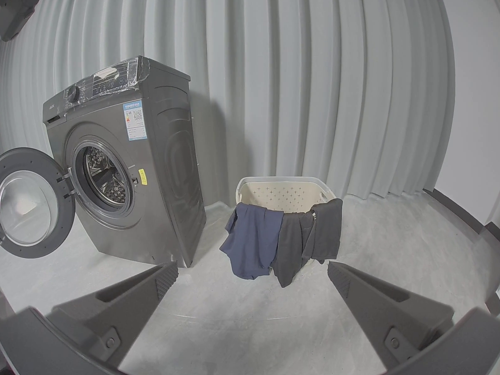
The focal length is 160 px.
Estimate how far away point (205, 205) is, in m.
1.126
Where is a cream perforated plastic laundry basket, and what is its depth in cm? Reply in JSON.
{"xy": [286, 192], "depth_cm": 78.4}
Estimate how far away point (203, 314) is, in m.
0.497
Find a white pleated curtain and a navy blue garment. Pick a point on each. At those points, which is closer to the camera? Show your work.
White pleated curtain: at (299, 67), depth: about 75.4 cm
Navy blue garment: at (251, 238), depth: about 54.9 cm
Depths: 54.9 < 75.4
Closer: navy blue garment
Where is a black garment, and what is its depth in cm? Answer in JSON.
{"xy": [311, 236], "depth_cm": 54.5}
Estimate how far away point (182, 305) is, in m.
0.521
